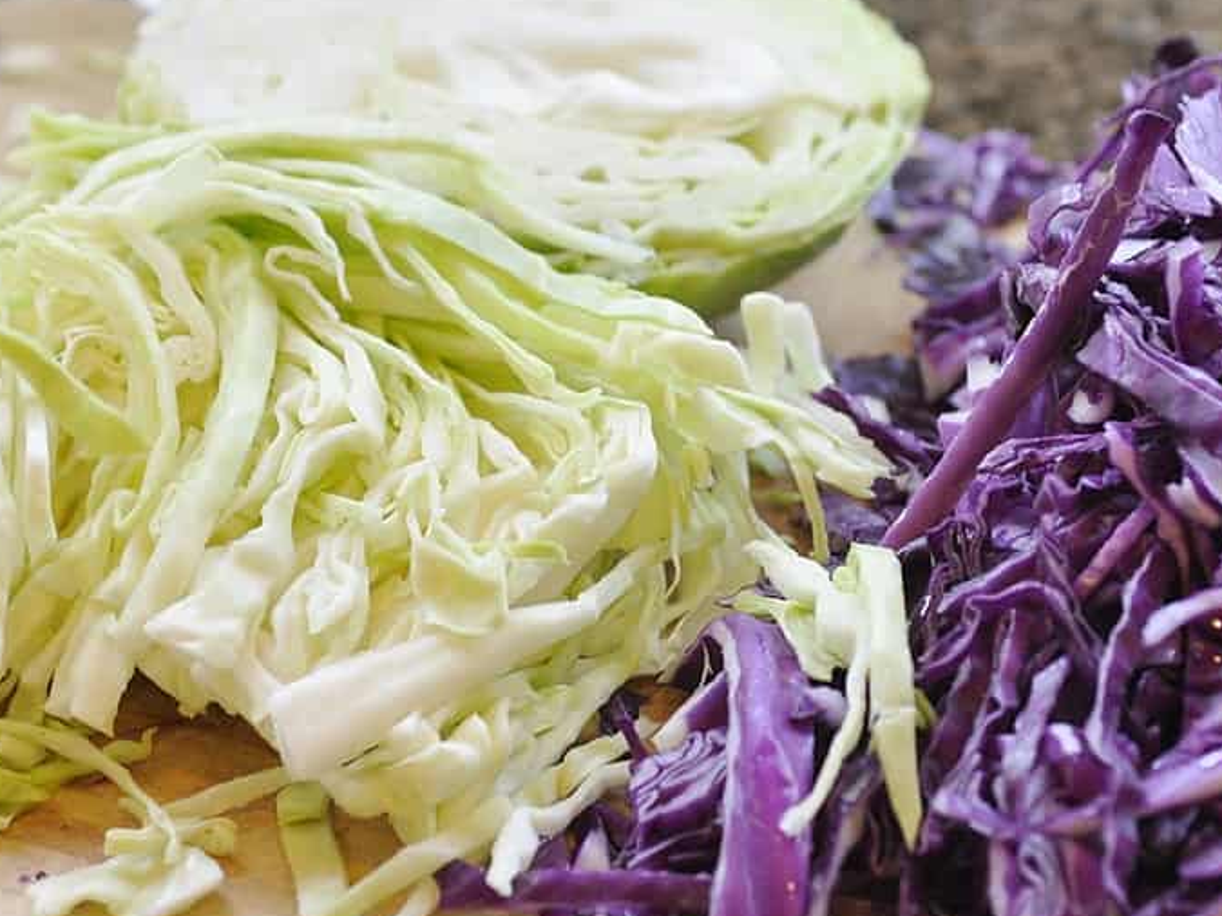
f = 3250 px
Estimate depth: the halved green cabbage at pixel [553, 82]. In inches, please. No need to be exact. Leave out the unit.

25

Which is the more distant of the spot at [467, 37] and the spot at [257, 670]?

spot at [467, 37]

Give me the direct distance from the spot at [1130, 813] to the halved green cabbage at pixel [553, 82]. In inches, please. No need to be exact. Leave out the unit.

9

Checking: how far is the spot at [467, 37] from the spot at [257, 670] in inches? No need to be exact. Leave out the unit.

7

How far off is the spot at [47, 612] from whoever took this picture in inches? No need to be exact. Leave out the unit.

21

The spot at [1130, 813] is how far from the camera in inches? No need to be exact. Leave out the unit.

19

